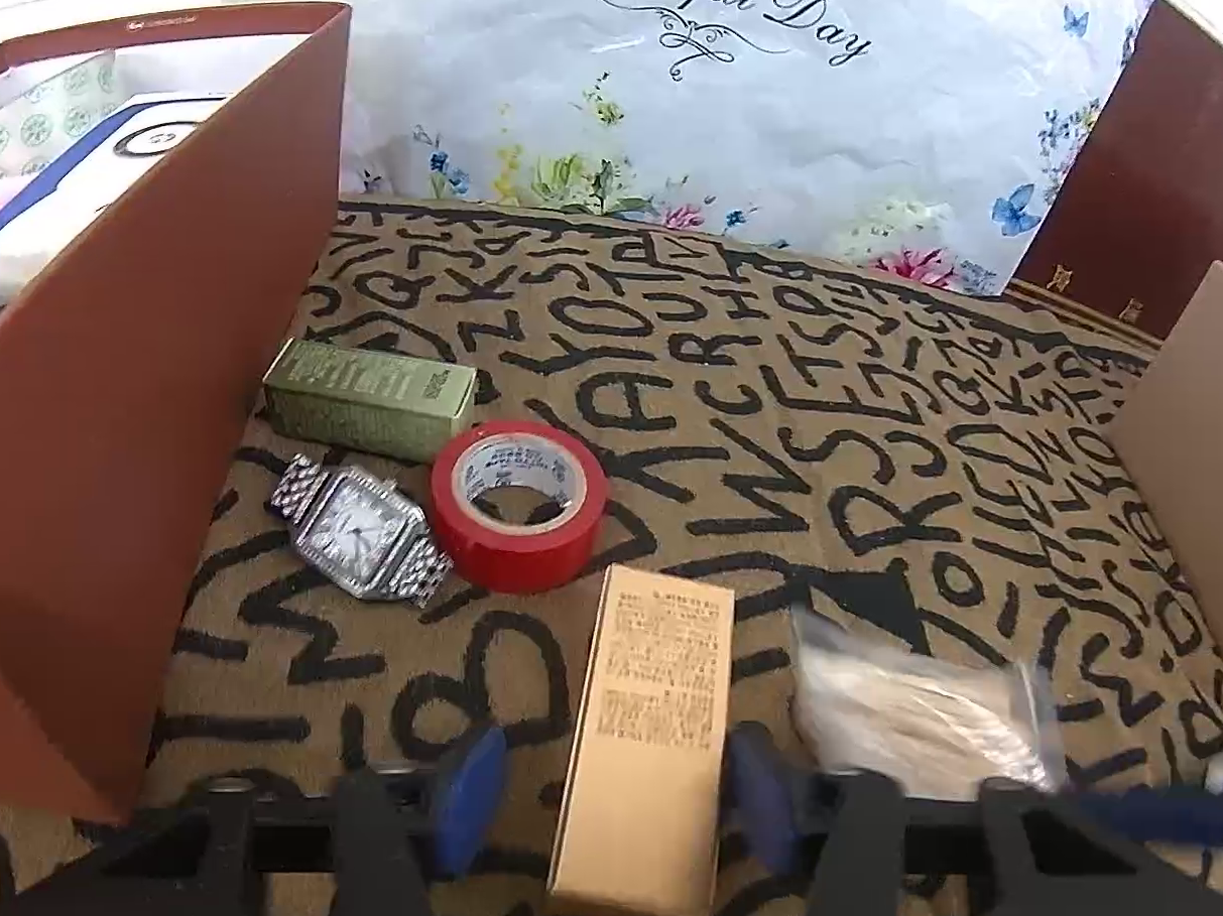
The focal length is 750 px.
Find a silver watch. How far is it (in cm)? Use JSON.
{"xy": [362, 529], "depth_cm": 18.6}
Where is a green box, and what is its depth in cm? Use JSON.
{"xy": [372, 398], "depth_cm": 20.1}
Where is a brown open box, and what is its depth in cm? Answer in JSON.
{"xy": [74, 438], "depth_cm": 10.0}
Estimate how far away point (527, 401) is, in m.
0.243
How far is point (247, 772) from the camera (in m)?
0.148
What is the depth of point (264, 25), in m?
0.231
